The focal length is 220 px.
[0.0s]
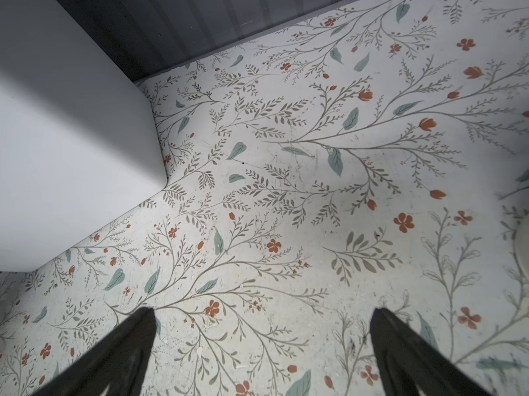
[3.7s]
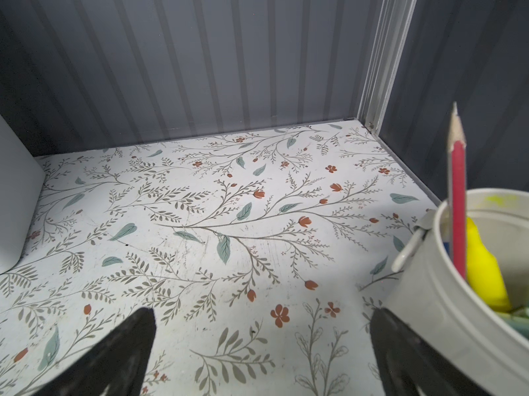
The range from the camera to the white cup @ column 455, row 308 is 10 centimetres.
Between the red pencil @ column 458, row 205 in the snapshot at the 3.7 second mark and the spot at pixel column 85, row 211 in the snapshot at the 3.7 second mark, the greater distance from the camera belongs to the spot at pixel column 85, row 211 in the snapshot at the 3.7 second mark.
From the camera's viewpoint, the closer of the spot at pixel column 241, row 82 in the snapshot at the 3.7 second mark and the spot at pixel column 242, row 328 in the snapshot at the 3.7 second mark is the spot at pixel column 242, row 328 in the snapshot at the 3.7 second mark.
